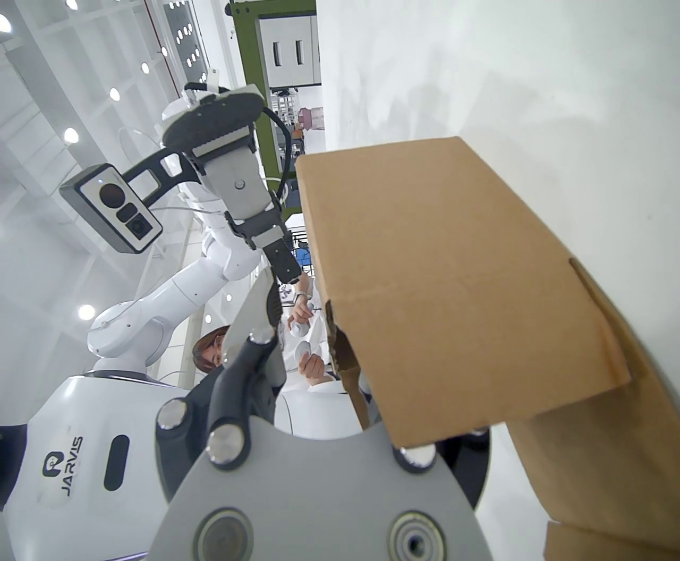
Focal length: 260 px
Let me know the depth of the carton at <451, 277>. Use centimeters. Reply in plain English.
Measured from the camera, the carton at <451, 277> is 6.9 cm away.
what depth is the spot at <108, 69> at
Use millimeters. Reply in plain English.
From the viewpoint of this photo, the spot at <108, 69> is 3948 mm away.
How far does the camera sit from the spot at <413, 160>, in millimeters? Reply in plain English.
The estimated depth of the spot at <413, 160> from the camera is 99 mm.
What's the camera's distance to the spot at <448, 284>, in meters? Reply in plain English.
The distance from the camera to the spot at <448, 284> is 0.068 m.
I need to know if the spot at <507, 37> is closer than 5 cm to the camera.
nope
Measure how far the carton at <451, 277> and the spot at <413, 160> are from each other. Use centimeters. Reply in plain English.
Taking depth into account, the carton at <451, 277> and the spot at <413, 160> are 5.4 cm apart.
